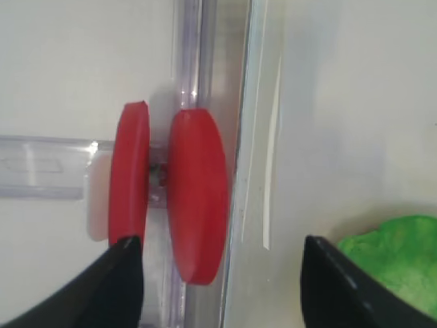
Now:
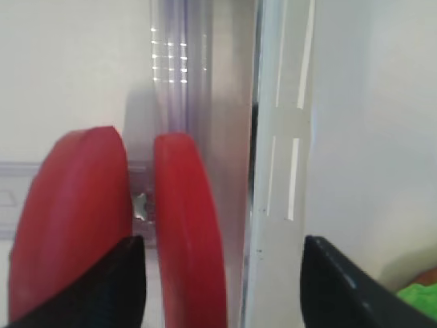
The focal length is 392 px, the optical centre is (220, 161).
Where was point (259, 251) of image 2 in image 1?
[241, 210]
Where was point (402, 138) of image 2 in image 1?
[342, 130]
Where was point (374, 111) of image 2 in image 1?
[322, 110]
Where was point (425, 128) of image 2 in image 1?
[357, 123]
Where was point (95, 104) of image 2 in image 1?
[129, 97]
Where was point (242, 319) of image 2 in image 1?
[226, 269]
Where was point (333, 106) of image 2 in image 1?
[295, 105]
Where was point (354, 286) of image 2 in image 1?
on the gripper
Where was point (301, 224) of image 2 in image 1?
[272, 192]
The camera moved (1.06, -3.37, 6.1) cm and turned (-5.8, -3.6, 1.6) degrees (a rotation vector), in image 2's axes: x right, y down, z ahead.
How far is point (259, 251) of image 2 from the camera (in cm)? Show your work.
Match in image 1: (241, 210)
Lens distortion: small
Without the rotation = (241, 210) rotated by (5.8, 3.6, -1.6) degrees = (266, 169)
Shift in y = 169 - 251 = -82 px
Pixels from centre = 169 - 161 = 8 px
Depth = (focal length * move down - pixels from centre * move ahead) / shift = (392 * (-3.37) - 8 * 6.1) / (-82) = (-1321.04 - 48.8) / (-82) = -1369.84 / (-82) = 16.7 cm
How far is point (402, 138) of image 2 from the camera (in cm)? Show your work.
Match in image 1: (342, 130)
Lens distortion: small
Without the rotation = (342, 130) rotated by (5.8, 3.6, -1.6) degrees = (370, 85)
Shift in y = 85 - 138 = -53 px
Pixels from centre = 85 - 161 = -76 px
Depth = (focal length * move down - pixels from centre * move ahead) / shift = (392 * (-3.37) - (-76) * 6.1) / (-53) = (-1321.04 - (-463.6)) / (-53) = -857.44 / (-53) = 16.2 cm
